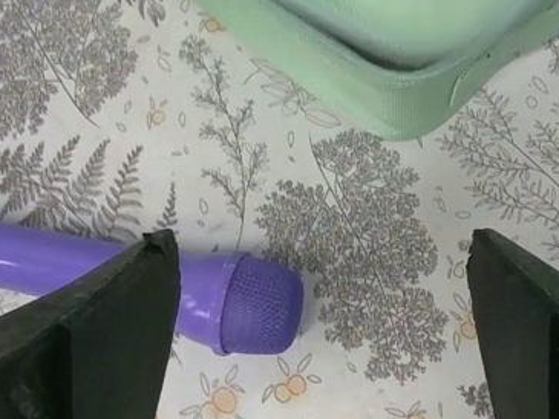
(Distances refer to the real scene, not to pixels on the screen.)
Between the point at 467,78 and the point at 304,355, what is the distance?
159 millimetres

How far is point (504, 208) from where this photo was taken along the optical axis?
1.106ft

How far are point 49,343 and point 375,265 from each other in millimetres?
266

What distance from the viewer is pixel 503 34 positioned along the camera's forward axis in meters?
0.256

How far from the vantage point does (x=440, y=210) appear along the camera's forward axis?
34.2 cm

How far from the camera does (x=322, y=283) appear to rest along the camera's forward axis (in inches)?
13.53

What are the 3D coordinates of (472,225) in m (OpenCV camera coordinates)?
(0.100, 0.008, 0.338)

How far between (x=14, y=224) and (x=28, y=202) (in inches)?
1.07

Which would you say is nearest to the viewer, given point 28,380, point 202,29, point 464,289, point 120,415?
point 28,380

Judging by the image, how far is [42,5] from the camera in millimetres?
401

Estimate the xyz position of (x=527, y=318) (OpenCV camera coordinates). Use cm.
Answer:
(3.9, 1.7, 10.3)

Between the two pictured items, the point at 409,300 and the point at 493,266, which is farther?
the point at 409,300

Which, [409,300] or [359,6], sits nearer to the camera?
[359,6]

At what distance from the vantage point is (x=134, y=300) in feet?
0.385

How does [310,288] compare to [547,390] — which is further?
[310,288]

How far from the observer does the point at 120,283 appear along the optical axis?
0.111 metres

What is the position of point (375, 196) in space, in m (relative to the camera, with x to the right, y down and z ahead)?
(0.051, -0.007, 0.348)

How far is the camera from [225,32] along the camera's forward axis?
0.379 m

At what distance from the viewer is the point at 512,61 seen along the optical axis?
13.74 inches

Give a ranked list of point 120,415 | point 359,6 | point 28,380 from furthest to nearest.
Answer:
point 359,6 > point 120,415 > point 28,380

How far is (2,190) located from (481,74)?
0.267 meters

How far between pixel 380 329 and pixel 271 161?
0.105m
